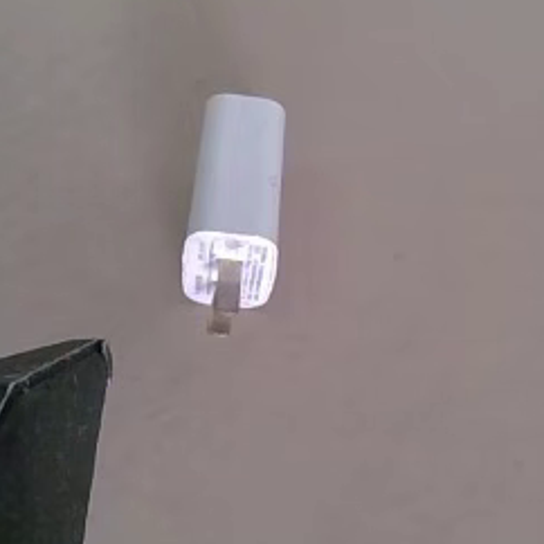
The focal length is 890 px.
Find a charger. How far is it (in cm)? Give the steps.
Position in the image: (234, 205)
Opposite edges: (222, 331), (248, 94)
Size in pixels = √((248 − 222)² + (331 − 94)²) = 238 px
Physical size ≈ 7.0 cm
Depth = focal length × physical size / size in pixels = 890 × 7.0 / 238 = 26.2 cm
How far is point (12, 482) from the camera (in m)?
0.073
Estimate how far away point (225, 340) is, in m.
0.262
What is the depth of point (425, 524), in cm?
24.8
